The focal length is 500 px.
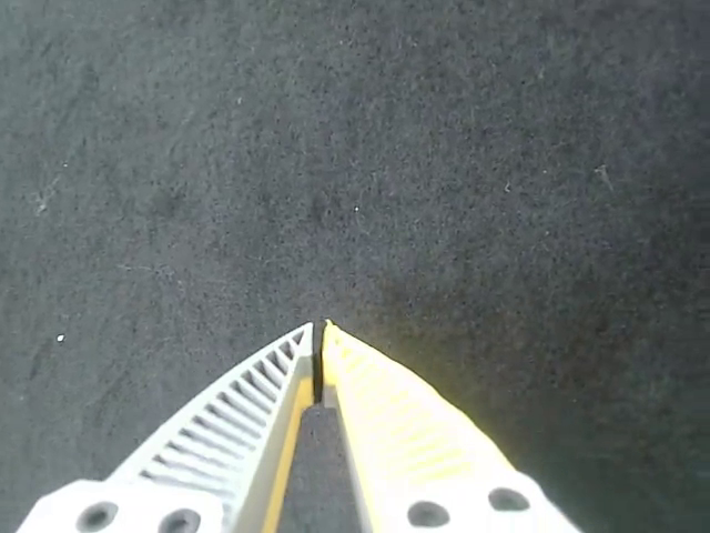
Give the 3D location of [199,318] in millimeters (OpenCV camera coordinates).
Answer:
(-46, 19, 161)

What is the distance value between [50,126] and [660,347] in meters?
0.21

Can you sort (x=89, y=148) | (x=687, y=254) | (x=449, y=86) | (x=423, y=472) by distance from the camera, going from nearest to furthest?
(x=423, y=472) < (x=687, y=254) < (x=449, y=86) < (x=89, y=148)

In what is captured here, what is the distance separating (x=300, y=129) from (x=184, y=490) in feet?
0.37

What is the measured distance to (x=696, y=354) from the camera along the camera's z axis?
12.0 centimetres

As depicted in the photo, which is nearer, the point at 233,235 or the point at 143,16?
the point at 233,235

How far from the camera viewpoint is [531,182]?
0.448ft

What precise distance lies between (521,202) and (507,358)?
0.137 ft

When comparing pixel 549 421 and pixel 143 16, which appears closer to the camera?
pixel 549 421

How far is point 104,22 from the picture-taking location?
0.19m

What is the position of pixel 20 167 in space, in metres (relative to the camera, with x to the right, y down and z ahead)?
(-0.123, -0.035, 0.193)

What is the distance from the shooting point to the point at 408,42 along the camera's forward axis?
0.15 m

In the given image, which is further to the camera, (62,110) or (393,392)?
(62,110)

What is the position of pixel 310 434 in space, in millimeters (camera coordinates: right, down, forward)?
(-9, 50, 146)

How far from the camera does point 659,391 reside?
12.1 cm

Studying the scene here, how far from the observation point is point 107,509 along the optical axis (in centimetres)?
7.3

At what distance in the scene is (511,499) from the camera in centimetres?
7.5

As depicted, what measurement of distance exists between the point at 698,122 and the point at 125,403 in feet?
0.60

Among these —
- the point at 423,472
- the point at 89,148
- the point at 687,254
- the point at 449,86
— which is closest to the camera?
the point at 423,472

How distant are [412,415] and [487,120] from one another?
0.09 meters

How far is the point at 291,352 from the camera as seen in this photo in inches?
4.64

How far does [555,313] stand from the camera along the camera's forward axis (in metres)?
0.13
